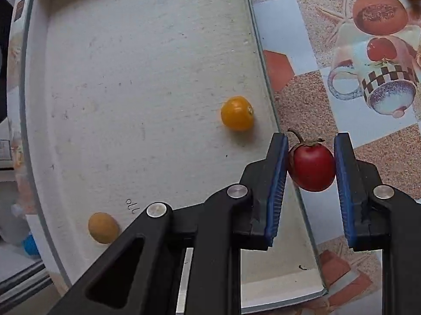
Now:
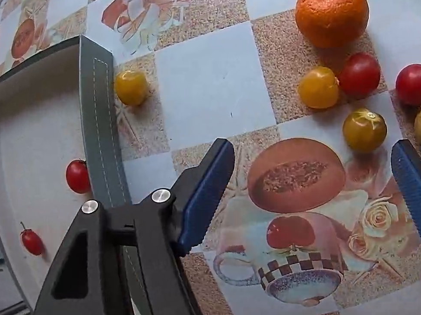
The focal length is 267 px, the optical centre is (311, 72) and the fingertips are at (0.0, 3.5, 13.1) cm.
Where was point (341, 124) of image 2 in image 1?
out of view
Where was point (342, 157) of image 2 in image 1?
[404, 4]
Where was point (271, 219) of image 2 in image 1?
[369, 39]
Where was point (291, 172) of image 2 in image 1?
[378, 9]
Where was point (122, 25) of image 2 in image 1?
out of view
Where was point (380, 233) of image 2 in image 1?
out of view
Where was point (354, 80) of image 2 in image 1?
out of view
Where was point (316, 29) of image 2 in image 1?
out of view
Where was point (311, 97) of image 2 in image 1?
out of view
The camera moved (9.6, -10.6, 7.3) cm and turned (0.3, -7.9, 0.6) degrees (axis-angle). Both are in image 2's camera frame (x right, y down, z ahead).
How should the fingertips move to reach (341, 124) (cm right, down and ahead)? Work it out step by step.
Same point in image 1: out of view, so can't triangulate
Estimated depth ~ 14.2 cm
Right of the camera = (x - centre x) * depth / focal length = (341 - 311) * 14.2 / 267 = 1.6 cm
Down from the camera = (y - centre y) * depth / focal length = (124 - 72) * 14.2 / 267 = 2.8 cm
From the fingertips = (right, down, depth) - fingertips = (1.6, 2.8, 14.2) - (0.0, 3.5, 13.1) = (1.6, -0.7, 1.1) cm
Between the fingers? maybe
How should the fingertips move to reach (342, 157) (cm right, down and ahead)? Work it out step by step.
Same point in image 1: (404, 4)
Lens distortion: small
Without the rotation = (404, 4) rotated by (-0.3, 7.9, -0.6) degrees = (447, 0)
Parallax in y = 0 - 157 = -157 px
Pixels from centre = 0 - 72 = -72 px
Depth = (focal length * move down - pixels from centre * move ahead) / parallax = (267 * (-10.6) - (-72) * 7.3) / (-157) = (-2830.2 - (-525.6)) / (-157) = -2304.6 / (-157) = 14.7 cm
Right of the camera ~ 1.8 cm
Down from the camera ~ 4.8 cm
From the fingertips = (right, down, depth) - fingertips = (1.8, 4.8, 14.7) - (0.0, 3.5, 13.1) = (1.8, 1.3, 1.6) cm
Between the fingers? maybe
